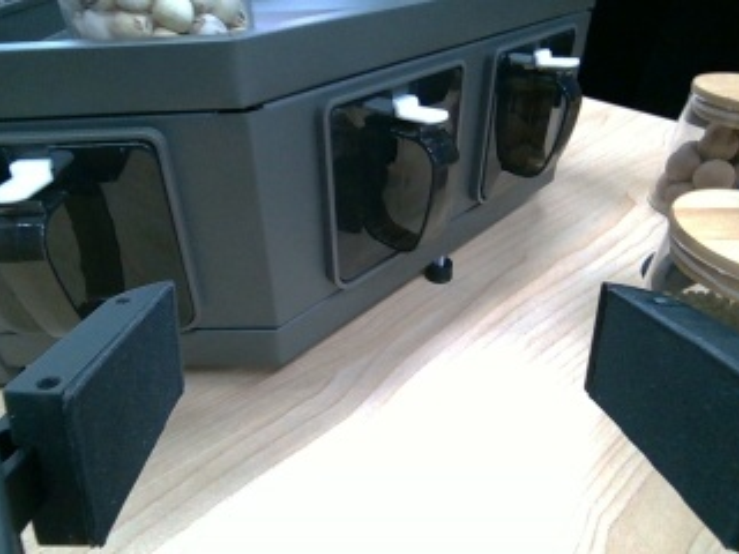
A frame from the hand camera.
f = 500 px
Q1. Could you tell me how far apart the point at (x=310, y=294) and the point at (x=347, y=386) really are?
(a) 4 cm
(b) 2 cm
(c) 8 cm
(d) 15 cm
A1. a

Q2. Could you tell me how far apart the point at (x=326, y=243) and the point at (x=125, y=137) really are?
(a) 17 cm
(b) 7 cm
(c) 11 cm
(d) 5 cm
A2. b

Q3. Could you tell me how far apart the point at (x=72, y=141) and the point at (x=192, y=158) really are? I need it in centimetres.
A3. 3 cm

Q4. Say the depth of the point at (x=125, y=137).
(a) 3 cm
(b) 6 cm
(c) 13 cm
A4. c

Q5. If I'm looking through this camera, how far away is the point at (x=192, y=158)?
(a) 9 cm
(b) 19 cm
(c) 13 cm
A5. c

